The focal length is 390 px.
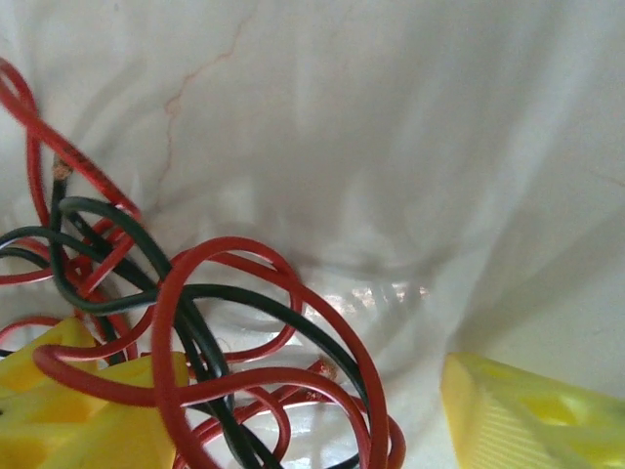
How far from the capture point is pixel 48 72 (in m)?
0.099

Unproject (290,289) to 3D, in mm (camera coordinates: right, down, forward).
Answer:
(-5, 13, 94)

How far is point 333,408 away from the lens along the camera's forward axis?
11.4 cm

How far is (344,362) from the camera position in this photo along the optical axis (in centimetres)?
8.5

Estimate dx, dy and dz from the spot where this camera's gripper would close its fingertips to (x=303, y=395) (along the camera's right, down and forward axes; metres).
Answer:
(-0.004, 0.014, 0.019)

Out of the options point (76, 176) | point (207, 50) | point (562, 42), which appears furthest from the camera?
point (76, 176)

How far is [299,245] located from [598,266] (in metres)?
0.062

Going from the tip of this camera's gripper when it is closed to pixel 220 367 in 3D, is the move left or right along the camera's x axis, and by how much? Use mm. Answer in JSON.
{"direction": "left", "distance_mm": 21}

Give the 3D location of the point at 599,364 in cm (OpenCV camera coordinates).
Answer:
(6.1, 2.8, 8.0)

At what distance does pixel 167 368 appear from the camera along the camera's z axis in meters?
0.066

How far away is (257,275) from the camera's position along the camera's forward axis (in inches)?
3.81

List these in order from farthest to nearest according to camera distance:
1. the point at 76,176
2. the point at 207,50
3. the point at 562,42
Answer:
the point at 76,176 > the point at 207,50 > the point at 562,42

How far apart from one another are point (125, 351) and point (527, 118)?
12.7 cm

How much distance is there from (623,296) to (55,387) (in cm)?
11.1

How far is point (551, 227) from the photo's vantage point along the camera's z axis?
73 mm

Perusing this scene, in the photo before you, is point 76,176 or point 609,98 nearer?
point 609,98

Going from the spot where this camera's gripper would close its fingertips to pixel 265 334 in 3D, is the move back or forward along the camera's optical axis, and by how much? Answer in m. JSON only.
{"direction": "forward", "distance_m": 0.018}

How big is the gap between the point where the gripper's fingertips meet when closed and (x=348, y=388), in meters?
0.018

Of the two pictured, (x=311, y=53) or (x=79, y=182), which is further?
(x=79, y=182)

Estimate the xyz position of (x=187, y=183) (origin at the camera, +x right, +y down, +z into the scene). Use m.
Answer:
(-0.032, -0.013, 0.098)

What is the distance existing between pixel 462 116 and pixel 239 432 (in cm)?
8.4

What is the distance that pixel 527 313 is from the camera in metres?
0.081

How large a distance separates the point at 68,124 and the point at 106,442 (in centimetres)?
8.4

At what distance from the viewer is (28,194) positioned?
0.402 ft

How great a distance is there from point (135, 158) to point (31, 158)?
38 mm

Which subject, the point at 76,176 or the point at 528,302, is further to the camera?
the point at 76,176

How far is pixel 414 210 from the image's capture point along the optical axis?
8.1 centimetres
